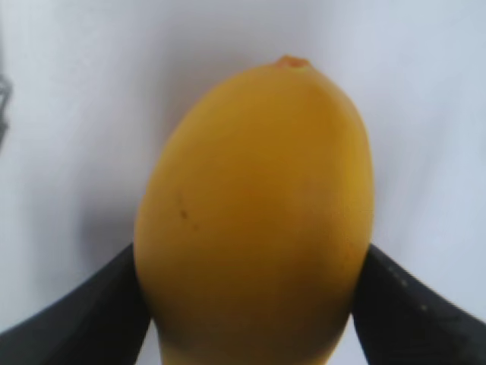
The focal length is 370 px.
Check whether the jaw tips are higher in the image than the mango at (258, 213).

Nope

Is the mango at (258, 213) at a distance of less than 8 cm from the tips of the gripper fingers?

Yep

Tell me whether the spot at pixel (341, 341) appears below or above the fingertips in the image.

Below

